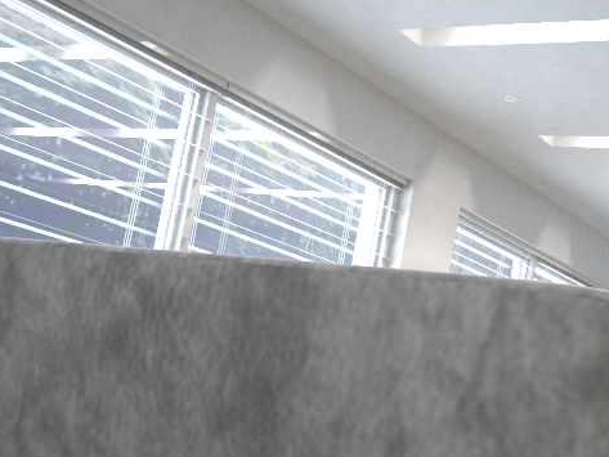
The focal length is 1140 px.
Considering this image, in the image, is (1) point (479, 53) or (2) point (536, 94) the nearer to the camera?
(1) point (479, 53)

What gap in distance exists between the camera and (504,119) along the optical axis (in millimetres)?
6509

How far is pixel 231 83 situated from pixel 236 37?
0.21m

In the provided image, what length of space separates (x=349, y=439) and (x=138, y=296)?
0.11 meters

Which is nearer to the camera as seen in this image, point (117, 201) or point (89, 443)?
point (89, 443)

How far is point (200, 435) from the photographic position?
15.6 inches

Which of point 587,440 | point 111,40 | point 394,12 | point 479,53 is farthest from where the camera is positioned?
point 479,53

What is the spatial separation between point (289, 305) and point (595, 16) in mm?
4629

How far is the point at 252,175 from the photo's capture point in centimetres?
574

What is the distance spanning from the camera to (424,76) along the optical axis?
599 cm

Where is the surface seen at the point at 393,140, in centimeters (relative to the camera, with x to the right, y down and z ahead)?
(51, -50, 652)

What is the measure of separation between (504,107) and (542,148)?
0.82 m

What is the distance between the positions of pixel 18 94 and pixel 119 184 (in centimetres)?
67

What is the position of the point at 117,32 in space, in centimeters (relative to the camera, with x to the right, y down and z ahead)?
(-79, -83, 479)

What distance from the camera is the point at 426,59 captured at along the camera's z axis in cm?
571

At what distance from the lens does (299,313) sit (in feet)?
1.22

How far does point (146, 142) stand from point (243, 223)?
2.71ft

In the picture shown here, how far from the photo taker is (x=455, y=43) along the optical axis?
5.43 meters

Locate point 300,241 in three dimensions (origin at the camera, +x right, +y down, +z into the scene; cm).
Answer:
(-2, 7, 612)

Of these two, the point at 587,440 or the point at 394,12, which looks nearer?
the point at 587,440

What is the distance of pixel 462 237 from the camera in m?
7.66

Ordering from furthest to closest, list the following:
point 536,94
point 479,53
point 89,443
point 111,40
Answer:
1. point 536,94
2. point 479,53
3. point 111,40
4. point 89,443

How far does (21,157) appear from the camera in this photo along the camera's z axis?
4.50 meters
